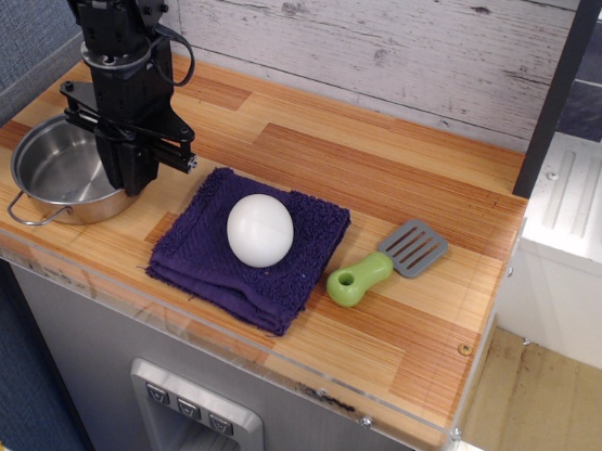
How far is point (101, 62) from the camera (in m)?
0.374
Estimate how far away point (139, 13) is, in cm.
36.0
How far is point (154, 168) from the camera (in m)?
0.455
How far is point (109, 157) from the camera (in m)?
0.434
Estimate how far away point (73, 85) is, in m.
0.435
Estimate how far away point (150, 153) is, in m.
0.423
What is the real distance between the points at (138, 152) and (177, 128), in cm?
3.2
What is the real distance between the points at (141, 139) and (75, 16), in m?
0.084
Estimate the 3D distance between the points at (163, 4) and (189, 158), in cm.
9.3
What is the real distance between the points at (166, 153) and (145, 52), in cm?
6.6
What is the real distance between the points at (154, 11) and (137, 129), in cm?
7.3
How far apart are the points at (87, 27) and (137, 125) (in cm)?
6.6
